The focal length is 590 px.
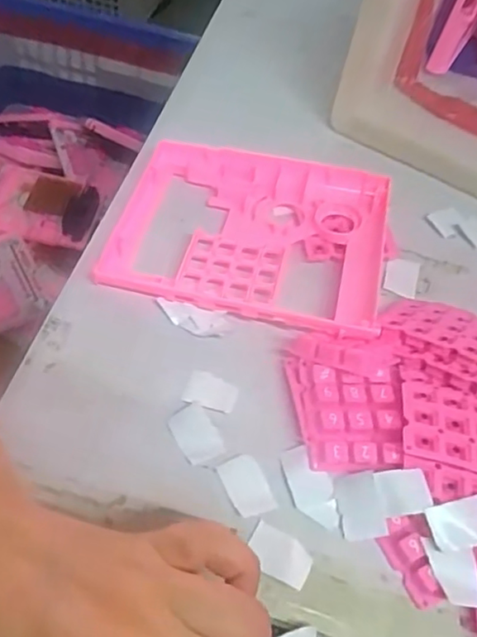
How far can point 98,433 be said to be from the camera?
0.296 m

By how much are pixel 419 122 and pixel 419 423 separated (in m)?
0.257

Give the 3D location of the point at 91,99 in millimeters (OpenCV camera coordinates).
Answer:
(-284, -423, 1116)

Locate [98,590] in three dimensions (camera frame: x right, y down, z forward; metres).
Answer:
(-0.045, 0.086, 0.191)

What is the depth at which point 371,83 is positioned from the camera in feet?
1.490

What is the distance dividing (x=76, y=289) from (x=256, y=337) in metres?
0.111

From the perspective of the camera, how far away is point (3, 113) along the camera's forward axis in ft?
3.672

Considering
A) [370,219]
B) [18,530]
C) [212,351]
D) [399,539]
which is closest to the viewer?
[18,530]

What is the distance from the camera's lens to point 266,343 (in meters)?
0.344

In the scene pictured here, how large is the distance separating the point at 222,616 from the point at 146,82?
39.89 inches

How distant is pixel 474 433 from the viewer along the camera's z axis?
297 millimetres

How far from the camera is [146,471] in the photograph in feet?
0.956

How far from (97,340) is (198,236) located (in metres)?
0.095

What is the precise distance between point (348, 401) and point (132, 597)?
0.156 metres

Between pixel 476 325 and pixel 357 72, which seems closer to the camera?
pixel 476 325

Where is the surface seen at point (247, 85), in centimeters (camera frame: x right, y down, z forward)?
(0.9, -23.8, 59.9)

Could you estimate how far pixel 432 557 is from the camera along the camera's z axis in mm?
277

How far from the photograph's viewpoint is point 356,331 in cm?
32.8

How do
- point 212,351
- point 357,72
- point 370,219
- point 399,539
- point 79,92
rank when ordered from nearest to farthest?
1. point 399,539
2. point 212,351
3. point 370,219
4. point 357,72
5. point 79,92

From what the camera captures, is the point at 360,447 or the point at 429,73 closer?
the point at 360,447

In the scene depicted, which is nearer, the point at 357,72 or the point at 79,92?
the point at 357,72

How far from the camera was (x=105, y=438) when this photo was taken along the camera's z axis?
0.296 m

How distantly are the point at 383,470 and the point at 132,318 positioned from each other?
0.158 metres
